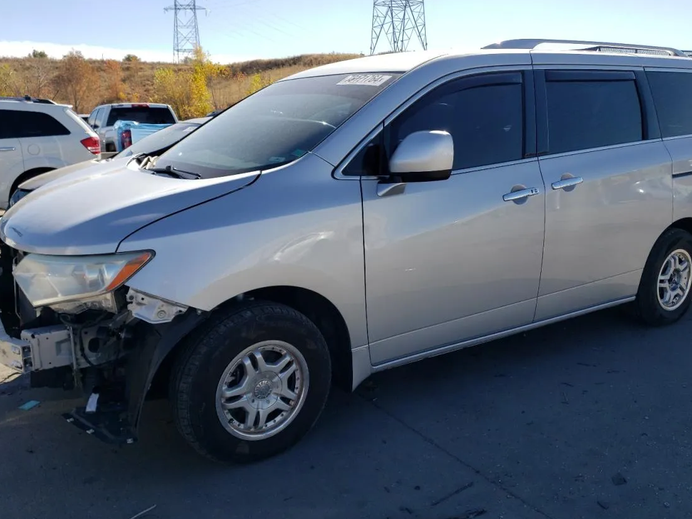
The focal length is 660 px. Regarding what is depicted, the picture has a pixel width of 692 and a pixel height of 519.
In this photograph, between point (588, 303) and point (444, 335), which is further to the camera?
point (588, 303)

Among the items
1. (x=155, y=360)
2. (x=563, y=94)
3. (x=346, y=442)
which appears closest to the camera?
(x=155, y=360)

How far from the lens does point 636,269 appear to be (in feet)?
15.7

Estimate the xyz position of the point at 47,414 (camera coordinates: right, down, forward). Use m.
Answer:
(-1.72, 0.89, 3.87)

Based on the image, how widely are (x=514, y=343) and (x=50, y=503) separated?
10.7 ft

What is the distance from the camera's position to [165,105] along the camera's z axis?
1632 centimetres

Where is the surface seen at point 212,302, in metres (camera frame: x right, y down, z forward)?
(-0.59, 0.19, 2.95)

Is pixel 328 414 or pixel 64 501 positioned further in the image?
pixel 328 414

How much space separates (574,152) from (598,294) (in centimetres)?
105

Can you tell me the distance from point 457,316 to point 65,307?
2.08 meters

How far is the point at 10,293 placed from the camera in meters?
3.65

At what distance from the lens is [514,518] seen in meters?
2.88

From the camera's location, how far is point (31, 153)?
1012cm

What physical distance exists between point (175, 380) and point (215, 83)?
57.8 metres

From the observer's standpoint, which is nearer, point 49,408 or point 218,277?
point 218,277

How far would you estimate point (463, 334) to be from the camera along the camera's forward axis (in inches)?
154

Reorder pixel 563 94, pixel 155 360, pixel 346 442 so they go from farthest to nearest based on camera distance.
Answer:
1. pixel 563 94
2. pixel 346 442
3. pixel 155 360

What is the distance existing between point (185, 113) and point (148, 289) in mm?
48389

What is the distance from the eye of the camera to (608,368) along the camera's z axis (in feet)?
14.7

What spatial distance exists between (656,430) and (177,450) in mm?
2609

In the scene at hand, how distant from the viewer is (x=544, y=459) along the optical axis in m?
3.36

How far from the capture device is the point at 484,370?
4455 millimetres

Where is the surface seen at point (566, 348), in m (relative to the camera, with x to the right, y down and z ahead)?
(1.63, 0.66, 4.84)
